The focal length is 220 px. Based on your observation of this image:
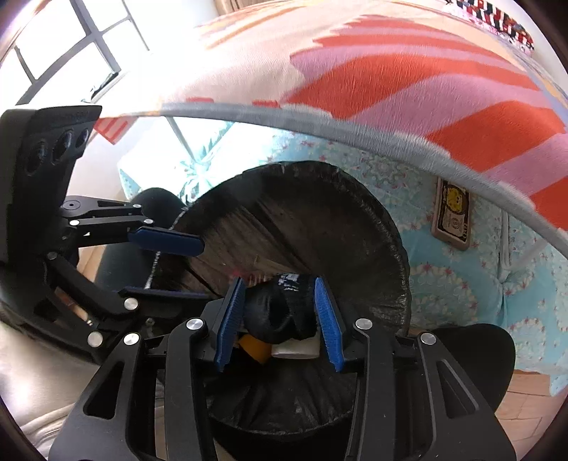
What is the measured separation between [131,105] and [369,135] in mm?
205

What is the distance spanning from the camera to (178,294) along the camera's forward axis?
0.10m

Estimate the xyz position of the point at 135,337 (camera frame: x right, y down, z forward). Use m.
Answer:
(-0.056, 0.040, 0.062)

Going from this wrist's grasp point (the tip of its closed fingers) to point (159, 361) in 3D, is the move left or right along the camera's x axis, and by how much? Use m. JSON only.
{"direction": "left", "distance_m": 0.045}

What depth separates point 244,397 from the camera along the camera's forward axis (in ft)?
0.55

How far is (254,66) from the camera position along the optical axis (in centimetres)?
8.9

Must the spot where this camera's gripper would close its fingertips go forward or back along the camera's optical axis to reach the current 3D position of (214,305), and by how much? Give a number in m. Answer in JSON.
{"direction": "back", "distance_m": 0.038}

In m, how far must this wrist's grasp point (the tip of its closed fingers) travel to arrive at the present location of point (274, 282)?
0.09

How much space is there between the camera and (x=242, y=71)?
0.09 meters

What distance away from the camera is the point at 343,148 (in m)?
0.37

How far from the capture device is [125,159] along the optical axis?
64.4 centimetres

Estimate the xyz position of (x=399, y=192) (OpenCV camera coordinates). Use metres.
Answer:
(0.189, -0.064, 0.318)

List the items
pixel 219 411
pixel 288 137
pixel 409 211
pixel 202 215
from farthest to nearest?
pixel 288 137 → pixel 409 211 → pixel 202 215 → pixel 219 411

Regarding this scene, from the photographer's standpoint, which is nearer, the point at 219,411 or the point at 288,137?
the point at 219,411

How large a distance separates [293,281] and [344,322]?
13.4cm

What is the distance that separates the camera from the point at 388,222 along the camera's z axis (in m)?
0.15

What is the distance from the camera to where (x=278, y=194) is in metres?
0.21

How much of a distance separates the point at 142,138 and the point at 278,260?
2.606ft

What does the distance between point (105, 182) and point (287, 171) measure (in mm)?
1486

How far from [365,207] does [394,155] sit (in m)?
0.08

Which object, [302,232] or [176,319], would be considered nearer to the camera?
[176,319]

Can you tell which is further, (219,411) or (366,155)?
(366,155)

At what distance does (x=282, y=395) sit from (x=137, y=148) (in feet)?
2.86

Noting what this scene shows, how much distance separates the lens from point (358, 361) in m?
0.06

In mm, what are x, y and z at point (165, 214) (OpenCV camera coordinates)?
(-197, -28, 326)

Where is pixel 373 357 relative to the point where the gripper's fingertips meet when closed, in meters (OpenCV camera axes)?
(0.028, 0.004, -0.072)

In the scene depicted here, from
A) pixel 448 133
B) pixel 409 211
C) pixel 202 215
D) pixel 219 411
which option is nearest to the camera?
pixel 448 133
